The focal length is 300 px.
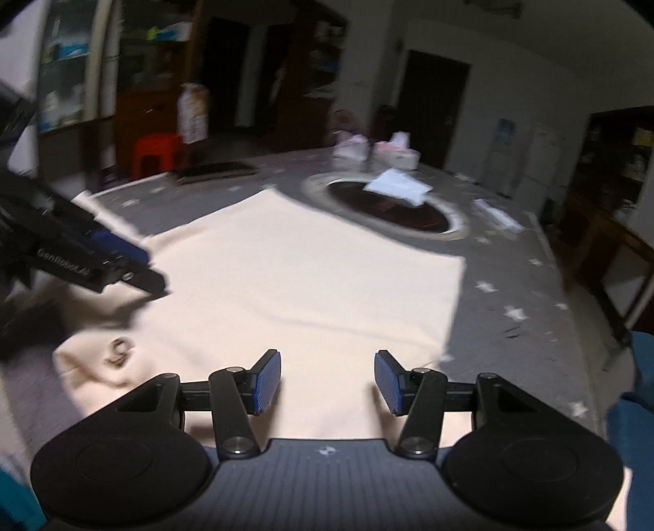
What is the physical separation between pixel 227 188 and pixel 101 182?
160.1 cm

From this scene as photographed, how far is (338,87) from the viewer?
3699mm

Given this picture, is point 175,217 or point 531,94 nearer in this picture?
point 175,217

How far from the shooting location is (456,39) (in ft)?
10.620

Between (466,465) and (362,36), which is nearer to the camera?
(466,465)

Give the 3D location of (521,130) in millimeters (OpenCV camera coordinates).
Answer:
(2929, -2295, 3456)

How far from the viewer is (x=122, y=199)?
36.2 centimetres

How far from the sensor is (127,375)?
5.52 inches

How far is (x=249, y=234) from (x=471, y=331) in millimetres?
246

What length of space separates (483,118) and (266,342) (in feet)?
16.378

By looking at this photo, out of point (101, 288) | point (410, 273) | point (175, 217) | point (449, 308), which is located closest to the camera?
point (101, 288)

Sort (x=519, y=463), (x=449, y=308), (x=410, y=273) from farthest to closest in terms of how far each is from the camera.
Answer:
(x=410, y=273), (x=449, y=308), (x=519, y=463)

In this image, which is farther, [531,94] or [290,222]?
[531,94]

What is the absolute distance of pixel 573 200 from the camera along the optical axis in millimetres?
1773

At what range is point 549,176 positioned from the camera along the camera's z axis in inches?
129.32

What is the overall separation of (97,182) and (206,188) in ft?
5.341

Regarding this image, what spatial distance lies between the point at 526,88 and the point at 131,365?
521.0 cm

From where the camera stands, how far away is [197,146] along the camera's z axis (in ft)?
6.634

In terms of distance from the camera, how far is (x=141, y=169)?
1.670 metres

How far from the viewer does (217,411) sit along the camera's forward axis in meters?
0.070

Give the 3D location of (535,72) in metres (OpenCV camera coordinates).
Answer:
(3.120, -3.168, 2.891)

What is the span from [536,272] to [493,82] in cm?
474.1

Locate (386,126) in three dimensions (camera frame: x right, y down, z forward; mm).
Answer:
(894, -2374, 4119)
